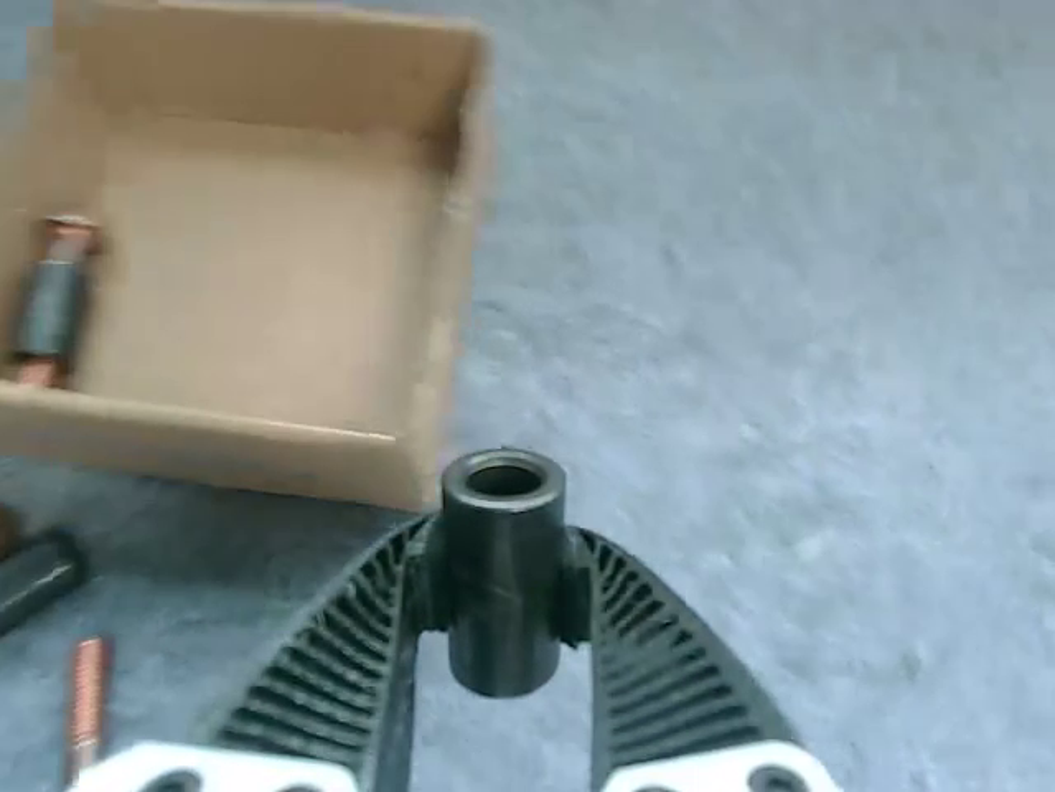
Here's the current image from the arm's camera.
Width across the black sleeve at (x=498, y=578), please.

19 millimetres

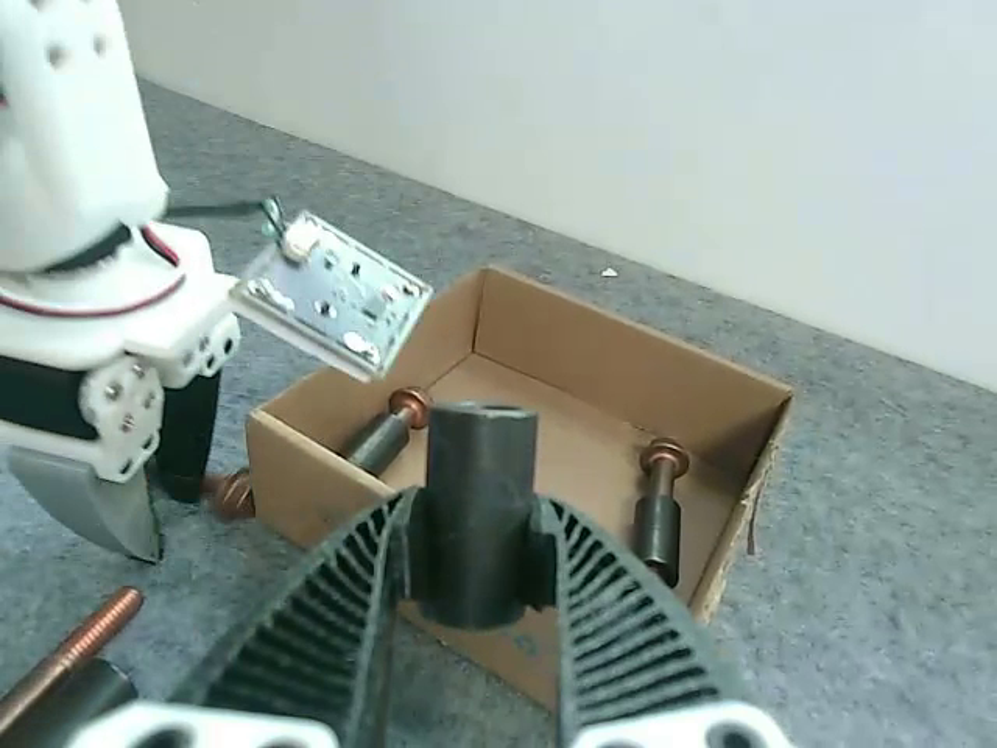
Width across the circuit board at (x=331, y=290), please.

40 millimetres

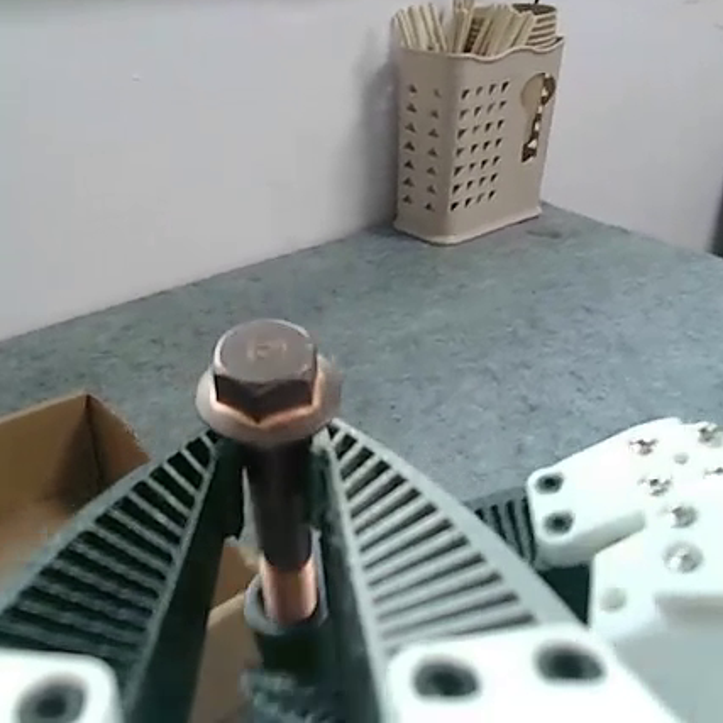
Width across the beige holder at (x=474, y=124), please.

132 millimetres

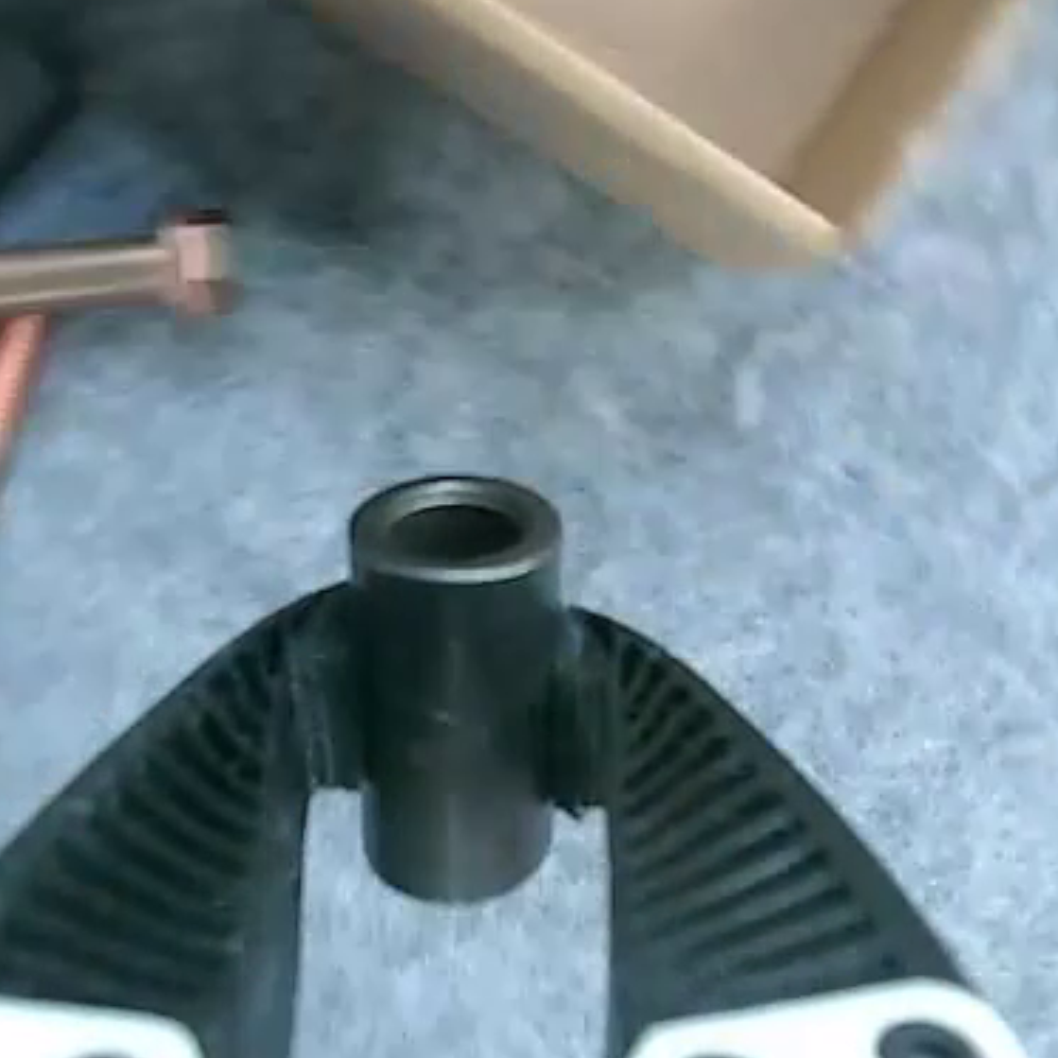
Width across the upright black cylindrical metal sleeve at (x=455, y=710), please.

17 millimetres

